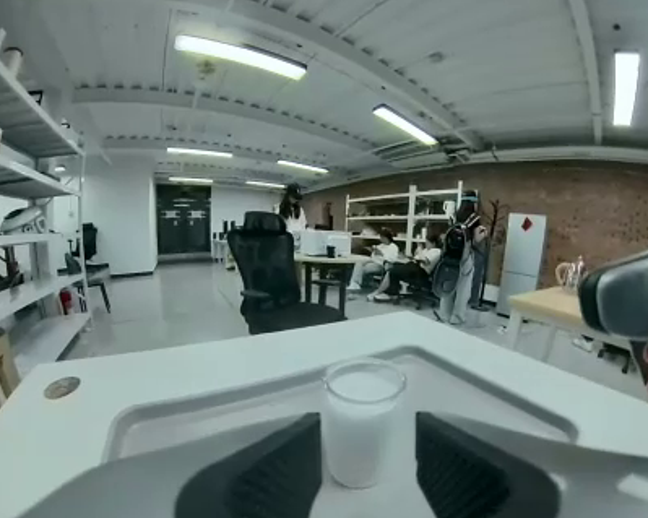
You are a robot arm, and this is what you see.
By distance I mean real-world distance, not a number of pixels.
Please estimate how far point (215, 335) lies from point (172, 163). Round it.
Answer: 397 cm.
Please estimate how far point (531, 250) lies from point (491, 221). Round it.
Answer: 86 cm.
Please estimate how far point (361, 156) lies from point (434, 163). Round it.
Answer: 124 cm.
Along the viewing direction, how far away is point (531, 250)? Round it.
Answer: 192 cm.
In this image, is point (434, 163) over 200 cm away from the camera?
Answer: Yes.
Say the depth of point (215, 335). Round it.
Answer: 194 cm.
